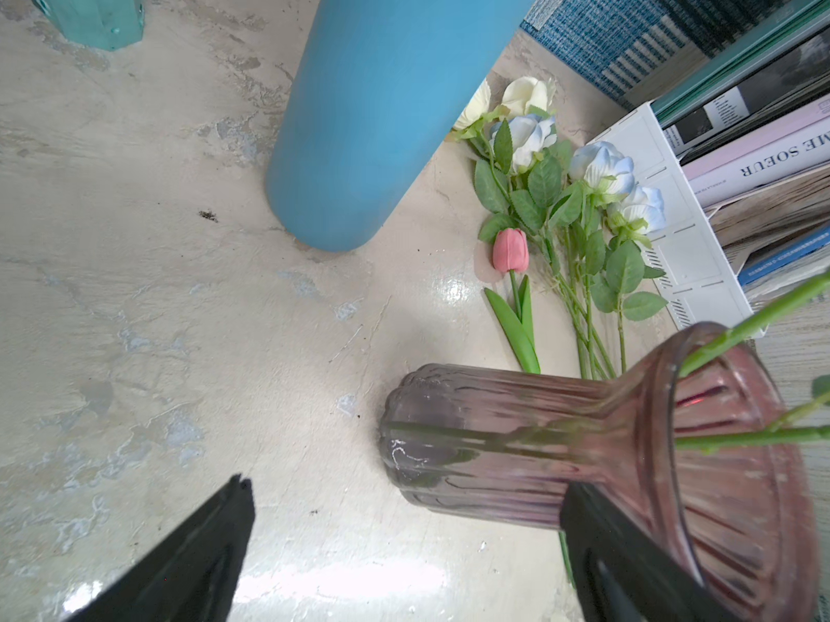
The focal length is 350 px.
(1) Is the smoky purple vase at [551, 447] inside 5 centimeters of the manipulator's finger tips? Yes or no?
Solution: No
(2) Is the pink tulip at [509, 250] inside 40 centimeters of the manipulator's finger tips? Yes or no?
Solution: Yes
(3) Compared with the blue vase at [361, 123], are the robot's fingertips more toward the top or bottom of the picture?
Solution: Bottom
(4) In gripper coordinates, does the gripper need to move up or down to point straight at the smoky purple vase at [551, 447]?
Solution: Down
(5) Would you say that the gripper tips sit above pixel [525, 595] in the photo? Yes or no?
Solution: Yes
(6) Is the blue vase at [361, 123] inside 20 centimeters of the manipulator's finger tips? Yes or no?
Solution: Yes
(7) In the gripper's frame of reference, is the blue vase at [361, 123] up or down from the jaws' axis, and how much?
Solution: Up 8.4 centimeters
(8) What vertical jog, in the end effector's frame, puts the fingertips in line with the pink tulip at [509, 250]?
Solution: Down 2.7 centimeters
